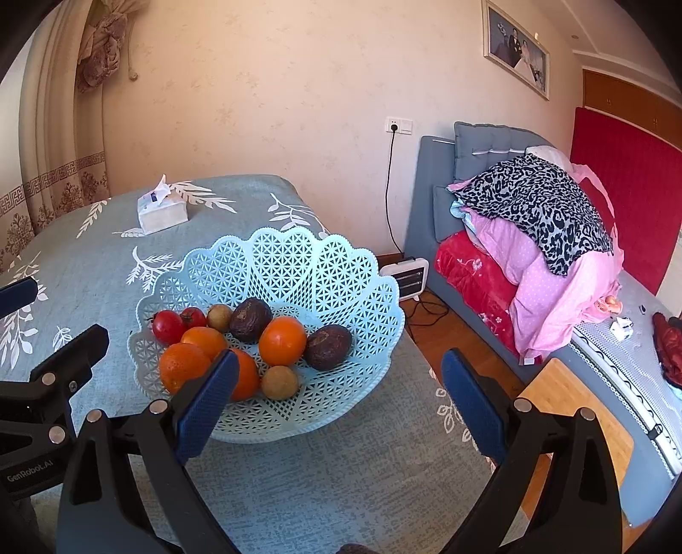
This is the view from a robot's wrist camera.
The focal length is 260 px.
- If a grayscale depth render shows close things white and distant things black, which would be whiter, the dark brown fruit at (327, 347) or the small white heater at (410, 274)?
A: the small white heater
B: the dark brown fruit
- B
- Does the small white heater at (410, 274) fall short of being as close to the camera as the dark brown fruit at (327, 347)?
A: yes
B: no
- A
